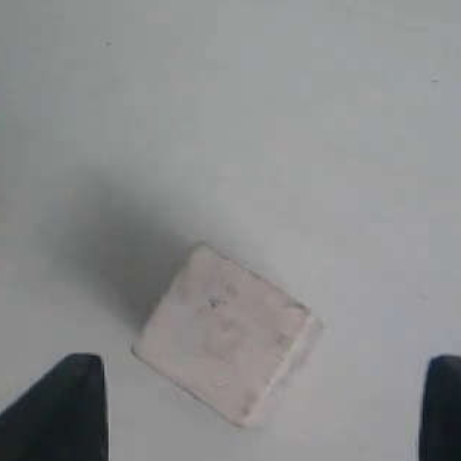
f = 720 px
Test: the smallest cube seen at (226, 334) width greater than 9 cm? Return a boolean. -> False
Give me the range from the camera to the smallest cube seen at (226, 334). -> 20.5 cm
